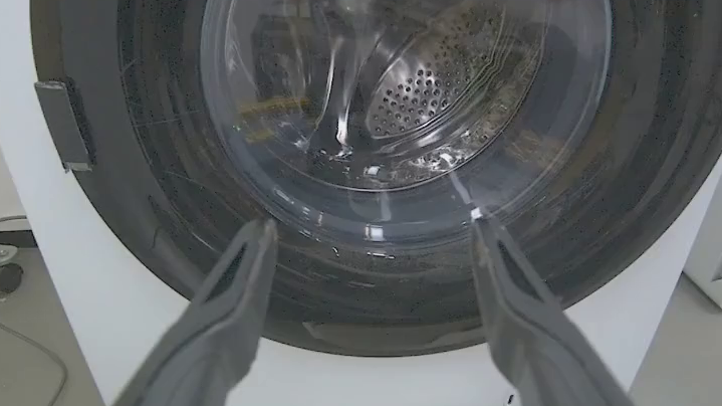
Query: Quick check: how far is the spot at [544, 386] from the spot at [652, 120]? Report lengths in mm. A rough figure will do.
Result: 370 millimeters.
Query: depth of the spot at [544, 386]
Report lengths in mm. A rough figure will do.
Result: 63 millimeters.
Query: Depth reading at the spot at [652, 120]? Report lengths in mm. A rough figure will do.
Result: 363 millimeters.
Query: what's the real distance the spot at [647, 341] to the spot at [483, 111]
Report lengths in mm. A rough figure will do.
Result: 351 millimeters.
